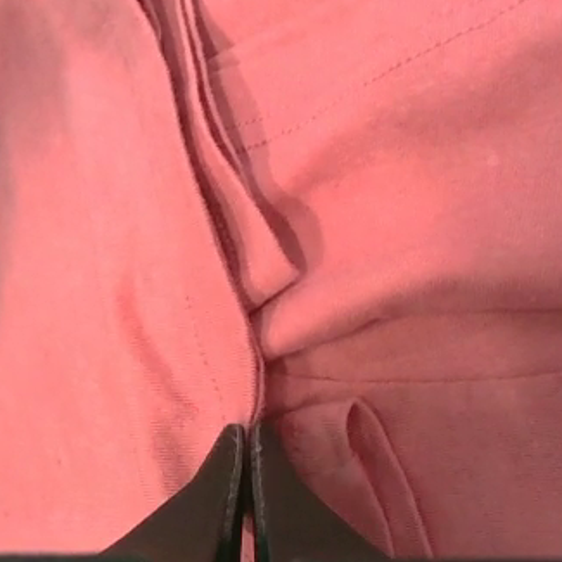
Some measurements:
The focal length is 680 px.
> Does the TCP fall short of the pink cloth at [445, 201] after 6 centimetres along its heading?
No.
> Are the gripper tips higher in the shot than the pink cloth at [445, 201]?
No.
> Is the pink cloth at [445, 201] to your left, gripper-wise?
No.
